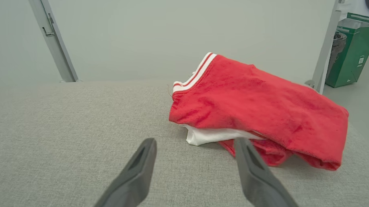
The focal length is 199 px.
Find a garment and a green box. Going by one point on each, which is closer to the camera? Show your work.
Garment: at (264, 108), depth ≈ 21.7 cm
Green box: at (351, 50), depth ≈ 120.5 cm
Depths: 21.7 < 120.5
Closer to the camera: garment
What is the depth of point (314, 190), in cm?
20.0
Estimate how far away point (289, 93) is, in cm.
22.6
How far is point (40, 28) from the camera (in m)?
0.64
